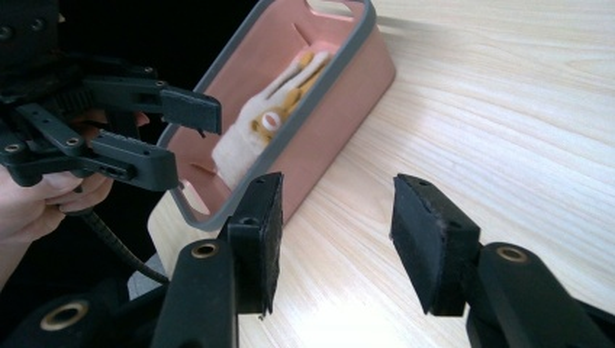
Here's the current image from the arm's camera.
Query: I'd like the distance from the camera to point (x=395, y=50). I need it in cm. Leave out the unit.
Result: 35.5
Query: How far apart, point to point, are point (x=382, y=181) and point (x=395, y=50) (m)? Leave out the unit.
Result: 0.161
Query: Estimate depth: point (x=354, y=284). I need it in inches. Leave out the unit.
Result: 10.7
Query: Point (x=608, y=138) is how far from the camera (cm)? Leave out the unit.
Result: 21.2
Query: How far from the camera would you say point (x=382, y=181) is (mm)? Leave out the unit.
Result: 298
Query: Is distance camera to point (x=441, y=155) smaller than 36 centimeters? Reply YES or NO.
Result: YES
